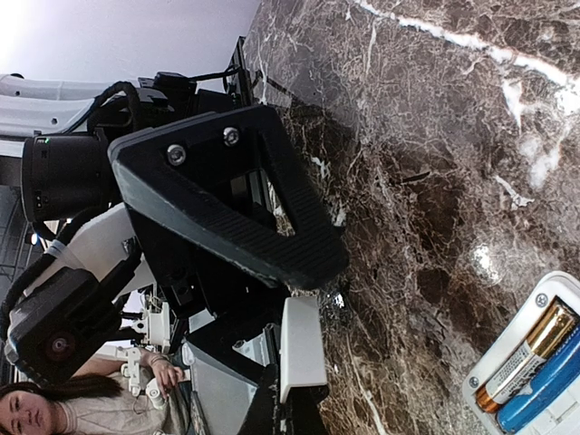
What's the depth to point (389, 271)?
Answer: around 14.5 centimeters
Which is the more faraway one, point (276, 48) or point (295, 393)?
Answer: point (276, 48)
Give me the range from the camera to point (343, 286).
Answer: around 17.8 centimeters
Would point (325, 335) be more than 40 centimeters from the camera in this shot? (yes/no)
Answer: no
I'd like the distance from the camera to point (179, 173).
Answer: around 10.4 centimeters
how far away is point (492, 115) from the camera in this shot
Answer: around 9.6 centimeters
